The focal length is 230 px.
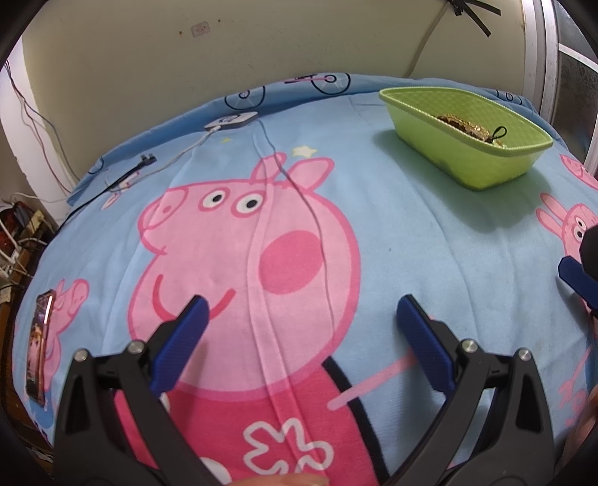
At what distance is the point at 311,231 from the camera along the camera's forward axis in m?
0.16

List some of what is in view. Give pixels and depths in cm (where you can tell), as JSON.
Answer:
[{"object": "phone", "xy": [39, 348]}, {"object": "lime-green plastic basket", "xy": [486, 165], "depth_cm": 12.7}, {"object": "thin grey cord", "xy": [318, 224]}]

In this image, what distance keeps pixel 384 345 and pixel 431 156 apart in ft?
0.58

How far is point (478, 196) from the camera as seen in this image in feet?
0.50

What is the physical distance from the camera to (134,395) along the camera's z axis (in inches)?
1.57

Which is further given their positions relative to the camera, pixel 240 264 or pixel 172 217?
pixel 172 217

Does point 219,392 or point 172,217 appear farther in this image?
point 172,217

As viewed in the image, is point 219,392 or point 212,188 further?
point 212,188

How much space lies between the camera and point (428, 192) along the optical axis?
0.541 ft

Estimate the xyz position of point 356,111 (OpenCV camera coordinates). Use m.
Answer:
(0.083, -0.190, 0.306)

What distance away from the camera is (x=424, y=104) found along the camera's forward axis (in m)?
0.23

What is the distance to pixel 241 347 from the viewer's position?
0.11 metres

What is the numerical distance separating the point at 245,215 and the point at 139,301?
0.12 meters

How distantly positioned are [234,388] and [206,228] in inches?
5.09

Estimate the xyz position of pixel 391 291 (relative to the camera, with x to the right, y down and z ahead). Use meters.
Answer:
(0.050, 0.031, 0.119)

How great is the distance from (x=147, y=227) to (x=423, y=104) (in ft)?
1.18

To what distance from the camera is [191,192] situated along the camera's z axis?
0.23 meters

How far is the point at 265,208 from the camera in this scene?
184 millimetres
